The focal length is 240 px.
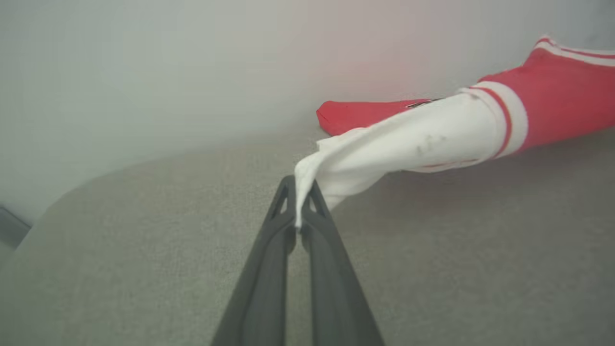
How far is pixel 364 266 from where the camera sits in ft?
0.59

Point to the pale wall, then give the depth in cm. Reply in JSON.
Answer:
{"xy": [144, 72], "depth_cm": 39.3}

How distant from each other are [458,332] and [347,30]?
0.42 metres

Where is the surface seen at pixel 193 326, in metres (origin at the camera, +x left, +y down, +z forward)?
(0.079, 0.112, 0.162)

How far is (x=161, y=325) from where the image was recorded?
6.51 inches

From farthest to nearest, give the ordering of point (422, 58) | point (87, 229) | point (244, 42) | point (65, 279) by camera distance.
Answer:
point (422, 58) → point (244, 42) → point (87, 229) → point (65, 279)

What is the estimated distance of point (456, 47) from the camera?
0.44m

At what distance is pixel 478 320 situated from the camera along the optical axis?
14.6 cm

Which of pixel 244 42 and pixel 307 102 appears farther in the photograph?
pixel 307 102

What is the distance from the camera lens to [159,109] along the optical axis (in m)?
0.44

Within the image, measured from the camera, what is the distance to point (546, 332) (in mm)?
136

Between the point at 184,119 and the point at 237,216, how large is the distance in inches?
12.48

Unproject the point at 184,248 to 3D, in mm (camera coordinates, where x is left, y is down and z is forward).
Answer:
(110, 74, 212)

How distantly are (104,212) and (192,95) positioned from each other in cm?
24.9

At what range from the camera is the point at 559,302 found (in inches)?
5.75

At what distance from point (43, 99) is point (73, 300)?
16.22 inches

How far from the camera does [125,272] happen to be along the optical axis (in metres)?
0.20

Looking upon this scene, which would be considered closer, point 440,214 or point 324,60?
point 440,214
